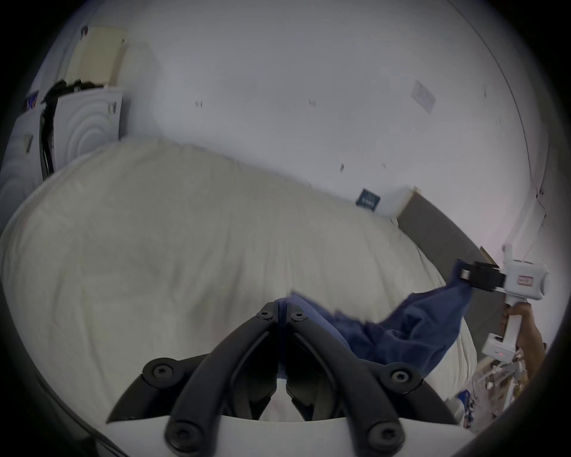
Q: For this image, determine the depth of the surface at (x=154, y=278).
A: approximately 9.6 in
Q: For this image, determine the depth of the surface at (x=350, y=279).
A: approximately 18.0 in
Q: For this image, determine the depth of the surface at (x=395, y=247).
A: approximately 29.4 in
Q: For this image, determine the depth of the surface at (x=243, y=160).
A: approximately 38.5 in
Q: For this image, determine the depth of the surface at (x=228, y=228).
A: approximately 16.8 in
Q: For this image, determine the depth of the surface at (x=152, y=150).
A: approximately 24.1 in
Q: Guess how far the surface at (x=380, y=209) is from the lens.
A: approximately 47.0 in
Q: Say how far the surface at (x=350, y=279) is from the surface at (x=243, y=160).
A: approximately 35.3 in
